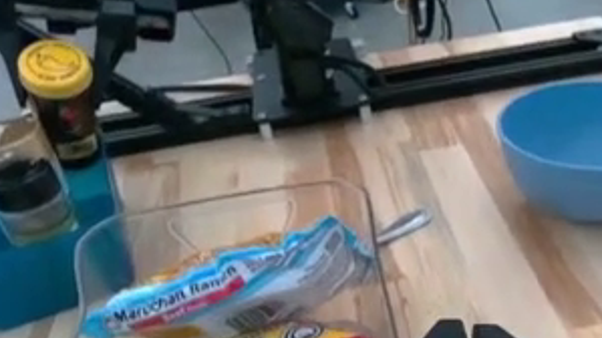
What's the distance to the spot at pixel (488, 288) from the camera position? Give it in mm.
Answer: 446 millimeters.
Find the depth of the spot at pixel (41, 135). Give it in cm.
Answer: 54.0 centimeters.
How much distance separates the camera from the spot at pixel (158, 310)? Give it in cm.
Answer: 33.5 centimeters.
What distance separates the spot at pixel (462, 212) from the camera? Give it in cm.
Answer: 53.3 centimeters.
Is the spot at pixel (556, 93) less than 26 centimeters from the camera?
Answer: No.
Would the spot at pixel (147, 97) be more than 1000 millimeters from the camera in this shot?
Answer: No.
